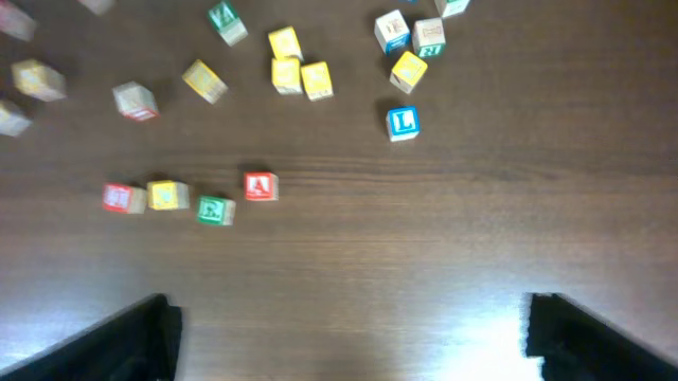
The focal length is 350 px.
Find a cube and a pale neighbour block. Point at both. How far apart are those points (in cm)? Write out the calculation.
Cube: at (392, 31), depth ≈ 40.0 cm
Pale neighbour block: at (314, 72), depth ≈ 40.0 cm
Offset in the image plane ≈ 10.3 cm
Depth offset = 40.0 - 40.0 = 0.0 cm
Total distance = sqrt(offset in the image plane^2 + depth offset^2) = sqrt(10.3^2 + 0.0^2) = 10.3 cm
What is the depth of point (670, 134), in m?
0.407
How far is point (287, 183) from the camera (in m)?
0.425
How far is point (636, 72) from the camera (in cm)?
41.4
